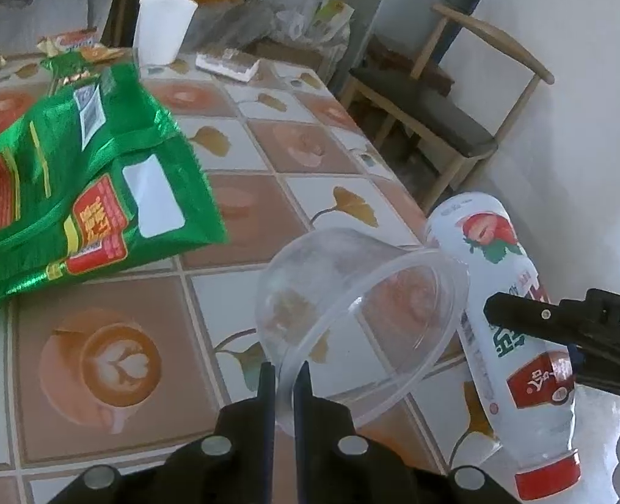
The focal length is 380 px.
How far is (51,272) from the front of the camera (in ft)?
0.456

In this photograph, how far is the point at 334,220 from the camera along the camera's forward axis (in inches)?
11.72

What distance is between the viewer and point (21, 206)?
0.582ft

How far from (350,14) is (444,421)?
1.782 metres

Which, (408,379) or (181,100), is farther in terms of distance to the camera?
(181,100)

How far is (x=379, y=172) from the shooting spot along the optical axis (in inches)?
15.35

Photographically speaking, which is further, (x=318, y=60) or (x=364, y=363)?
(x=318, y=60)

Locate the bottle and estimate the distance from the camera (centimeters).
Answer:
(509,333), 18.3 centimeters

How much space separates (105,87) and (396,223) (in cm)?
25.4

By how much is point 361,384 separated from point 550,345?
10.8 cm

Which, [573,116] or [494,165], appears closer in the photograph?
[573,116]

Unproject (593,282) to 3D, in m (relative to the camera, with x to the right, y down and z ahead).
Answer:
(0.967, 0.079, 1.010)

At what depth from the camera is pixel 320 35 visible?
162.0cm

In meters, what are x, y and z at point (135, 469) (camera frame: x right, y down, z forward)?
(-0.072, 0.090, 0.125)

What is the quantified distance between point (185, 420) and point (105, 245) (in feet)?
0.279

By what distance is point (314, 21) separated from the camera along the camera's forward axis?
169.8 cm

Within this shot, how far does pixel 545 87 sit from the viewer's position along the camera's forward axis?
1.164 meters

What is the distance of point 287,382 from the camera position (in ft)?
0.343
